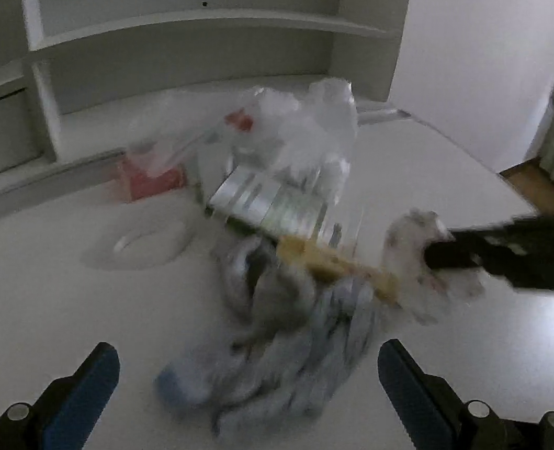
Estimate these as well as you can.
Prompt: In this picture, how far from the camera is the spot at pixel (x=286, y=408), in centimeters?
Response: Roughly 12.4 cm.

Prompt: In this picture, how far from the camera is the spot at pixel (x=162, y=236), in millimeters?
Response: 220 mm from the camera.

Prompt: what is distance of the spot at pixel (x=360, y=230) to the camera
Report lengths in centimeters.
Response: About 25.1 cm.

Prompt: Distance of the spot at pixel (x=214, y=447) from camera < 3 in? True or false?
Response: False.

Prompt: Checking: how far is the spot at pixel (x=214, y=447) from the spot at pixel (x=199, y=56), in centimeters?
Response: I'd say 46.7 cm.

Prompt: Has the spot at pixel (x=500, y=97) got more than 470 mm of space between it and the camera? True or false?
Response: True.

